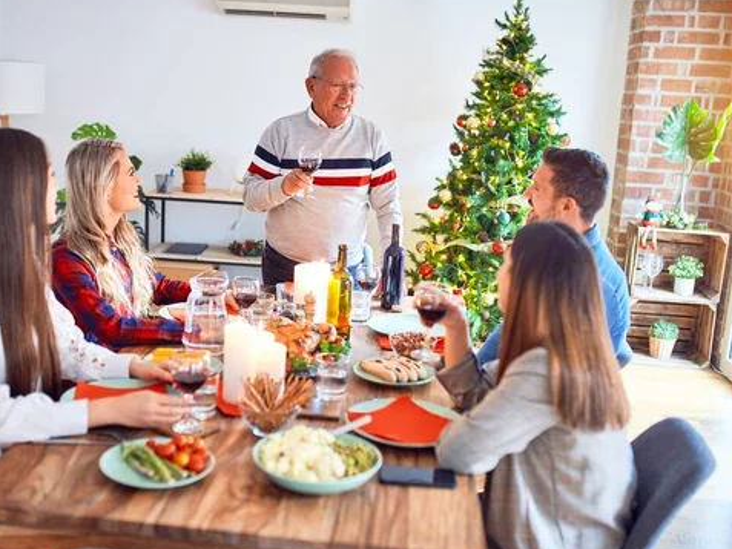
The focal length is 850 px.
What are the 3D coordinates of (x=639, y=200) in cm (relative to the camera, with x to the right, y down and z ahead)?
(160, -44, 502)

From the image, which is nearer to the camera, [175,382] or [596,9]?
[175,382]

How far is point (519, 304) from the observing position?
5.23ft

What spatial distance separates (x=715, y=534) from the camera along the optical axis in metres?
3.06

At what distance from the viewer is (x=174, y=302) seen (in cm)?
270

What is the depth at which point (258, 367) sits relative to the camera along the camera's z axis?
1.78m

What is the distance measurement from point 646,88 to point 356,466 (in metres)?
3.98

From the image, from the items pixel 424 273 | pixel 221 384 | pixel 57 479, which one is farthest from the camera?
pixel 424 273

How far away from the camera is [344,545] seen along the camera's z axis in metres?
1.29

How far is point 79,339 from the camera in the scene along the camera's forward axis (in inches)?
78.3

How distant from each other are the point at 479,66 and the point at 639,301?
5.48 ft

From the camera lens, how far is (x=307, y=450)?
1480mm

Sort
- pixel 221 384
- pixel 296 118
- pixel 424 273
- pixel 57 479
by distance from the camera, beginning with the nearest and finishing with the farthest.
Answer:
pixel 57 479 < pixel 221 384 < pixel 296 118 < pixel 424 273

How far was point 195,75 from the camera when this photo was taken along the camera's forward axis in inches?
204

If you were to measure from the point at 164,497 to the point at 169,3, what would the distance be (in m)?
4.29

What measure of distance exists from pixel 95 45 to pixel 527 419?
443 cm

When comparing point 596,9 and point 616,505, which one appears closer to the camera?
point 616,505

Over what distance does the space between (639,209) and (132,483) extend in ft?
13.8

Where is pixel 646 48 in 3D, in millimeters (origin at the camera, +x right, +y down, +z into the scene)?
(1581, -1276, 4810)

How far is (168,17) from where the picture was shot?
5.10 metres

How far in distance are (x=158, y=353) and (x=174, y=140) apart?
3.46m

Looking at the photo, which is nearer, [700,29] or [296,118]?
[296,118]

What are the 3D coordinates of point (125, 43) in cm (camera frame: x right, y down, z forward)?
(-148, -142, 514)
